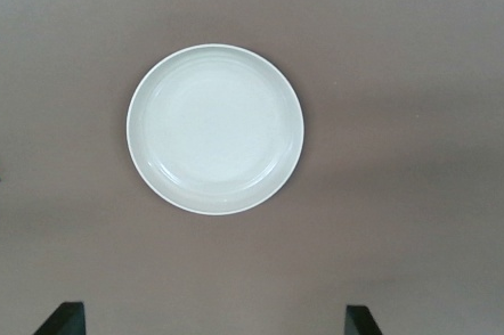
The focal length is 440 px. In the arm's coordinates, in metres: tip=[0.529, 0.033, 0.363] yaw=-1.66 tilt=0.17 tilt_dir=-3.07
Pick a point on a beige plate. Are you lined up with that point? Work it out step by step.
Beige plate: pixel (217, 131)
Spot straight below the gripper: (226, 120)
Gap right in the image ≈ -0.011 m
Gap up in the image ≈ -0.014 m
Image right, in the arm's axes = (cos(yaw), sin(yaw)) = (cos(-1.66), sin(-1.66)) = (-0.089, -0.996)
Image up, in the arm's axes = (-sin(yaw), cos(yaw)) = (0.996, -0.089)
Move = gap right · image right + gap up · image up = -0.011 · (-0.089, -0.996) + (-0.014) · (0.996, -0.089) = (-0.013, 0.012) m
New position = tip + move = (0.529, 0.033) + (-0.013, 0.012) = (0.516, 0.045) m
Distance to move = √((-0.013)² + 0.012²) = 0.018 m
Lined up (within 0.02 m)? 0.018 < 0.02, so yes
